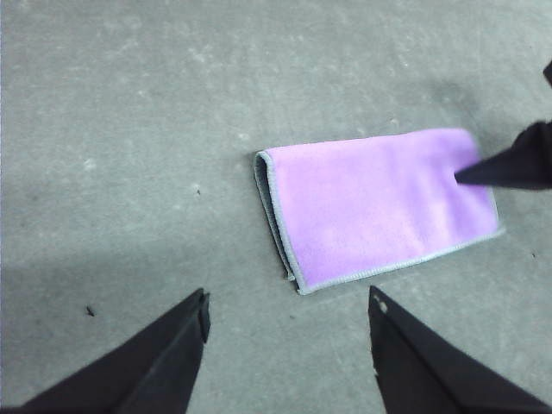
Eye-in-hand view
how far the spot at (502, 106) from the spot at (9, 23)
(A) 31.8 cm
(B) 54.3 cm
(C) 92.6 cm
(B)
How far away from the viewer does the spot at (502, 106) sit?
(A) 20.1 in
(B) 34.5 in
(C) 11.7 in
(A)
